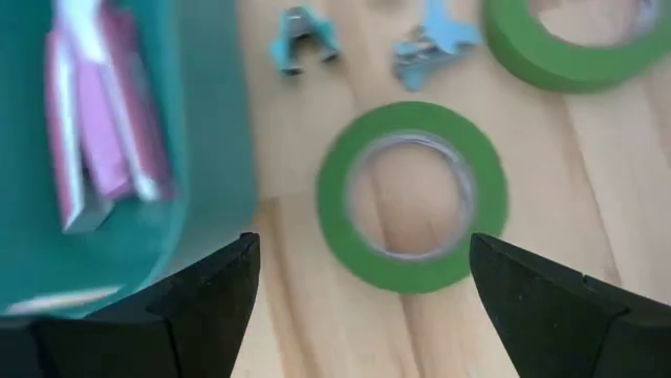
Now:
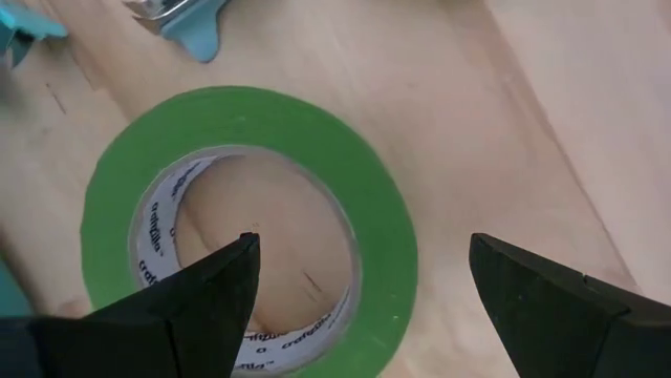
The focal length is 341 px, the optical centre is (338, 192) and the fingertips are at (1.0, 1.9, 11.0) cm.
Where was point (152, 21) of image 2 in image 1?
[395, 64]
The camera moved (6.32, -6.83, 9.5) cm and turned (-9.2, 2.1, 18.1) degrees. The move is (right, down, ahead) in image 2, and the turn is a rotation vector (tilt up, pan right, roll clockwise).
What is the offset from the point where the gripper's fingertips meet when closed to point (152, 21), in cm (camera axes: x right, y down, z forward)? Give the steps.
Match in image 1: (395, 64)
Lens distortion: small
Without the rotation = (395, 64) rotated by (9.2, -2.1, -18.1) degrees = (332, -12)
Parallax in x = 332 - 152 = 180 px
Pixels from centre = 332 - 338 = -6 px
Depth = (focal length × move right - pixels from centre × move ahead) / parallax = (341 × 6.32 - (-6) × 9.5) / 180 = (2155.12 - (-57)) / 180 = 2212.12 / 180 = 12.3 cm
Right of the camera ≈ -6.8 cm
Down from the camera ≈ -6.3 cm
Offset = (right, down, depth) - fingertips = (-6.8, -6.3, 12.3) - (1.0, 1.9, 11.0) = (-7.8, -8.2, 1.3) cm
Between the fingers? no
